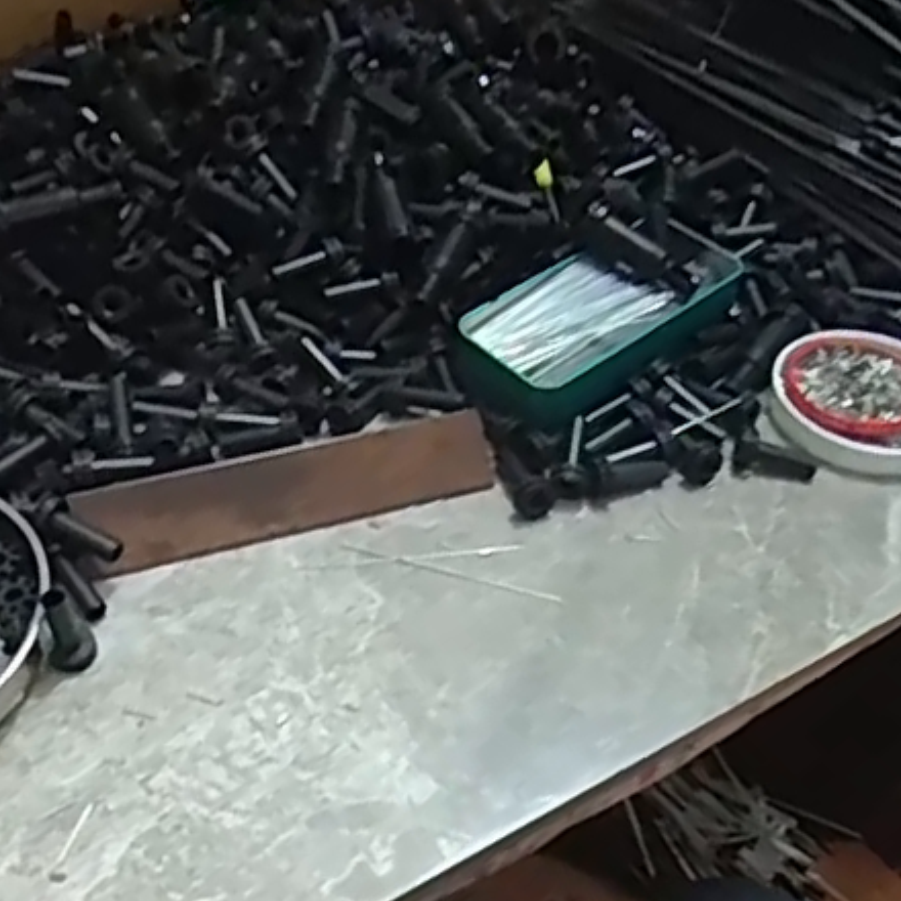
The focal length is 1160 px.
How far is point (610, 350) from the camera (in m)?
0.557
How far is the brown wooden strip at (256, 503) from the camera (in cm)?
49.6
